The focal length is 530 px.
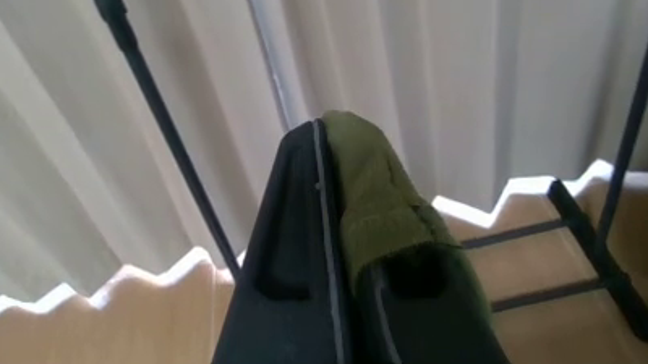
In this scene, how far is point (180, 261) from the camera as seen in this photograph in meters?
1.36

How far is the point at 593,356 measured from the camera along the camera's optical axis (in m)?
1.06

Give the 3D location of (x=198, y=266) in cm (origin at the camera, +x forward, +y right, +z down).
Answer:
(137.5, -32.9, 21.8)

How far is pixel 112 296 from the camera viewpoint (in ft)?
4.47

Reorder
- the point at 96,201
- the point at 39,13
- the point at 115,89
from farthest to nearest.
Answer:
the point at 96,201
the point at 115,89
the point at 39,13

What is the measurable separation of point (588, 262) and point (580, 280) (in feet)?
0.17

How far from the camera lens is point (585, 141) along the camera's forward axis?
122.2 cm

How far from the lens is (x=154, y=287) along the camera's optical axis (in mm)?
1361

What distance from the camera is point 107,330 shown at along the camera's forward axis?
4.269 ft

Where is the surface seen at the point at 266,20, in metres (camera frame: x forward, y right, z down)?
(0.866, -0.096, -0.272)

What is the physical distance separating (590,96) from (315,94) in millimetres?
581

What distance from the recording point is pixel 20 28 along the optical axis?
0.82m

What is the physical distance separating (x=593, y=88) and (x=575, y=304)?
0.45 metres

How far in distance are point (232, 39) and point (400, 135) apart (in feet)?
1.36

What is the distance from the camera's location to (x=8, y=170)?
1.04 meters

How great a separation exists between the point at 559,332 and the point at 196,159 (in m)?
0.82

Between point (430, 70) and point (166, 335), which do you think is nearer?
point (430, 70)

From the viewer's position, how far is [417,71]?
101.5 centimetres

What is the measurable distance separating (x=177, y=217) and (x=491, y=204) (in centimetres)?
75.7

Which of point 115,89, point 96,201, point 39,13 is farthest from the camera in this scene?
point 96,201

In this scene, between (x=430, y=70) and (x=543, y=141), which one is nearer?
(x=430, y=70)

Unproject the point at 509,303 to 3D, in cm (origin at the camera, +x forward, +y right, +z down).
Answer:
(116.5, 39.6, 25.8)

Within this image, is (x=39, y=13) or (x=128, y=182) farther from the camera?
(x=128, y=182)
